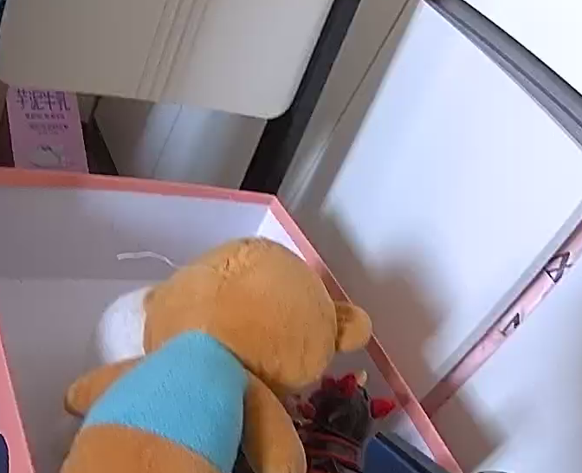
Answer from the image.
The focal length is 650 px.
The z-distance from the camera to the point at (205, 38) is 0.554 m.
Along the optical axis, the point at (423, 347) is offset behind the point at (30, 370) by 0.165 m.
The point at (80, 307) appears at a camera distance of 0.575 m.
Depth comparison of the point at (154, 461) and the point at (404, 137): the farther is the point at (404, 137).
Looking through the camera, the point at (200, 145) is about 1.012 m away.
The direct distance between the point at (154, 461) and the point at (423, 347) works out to 0.413 m.
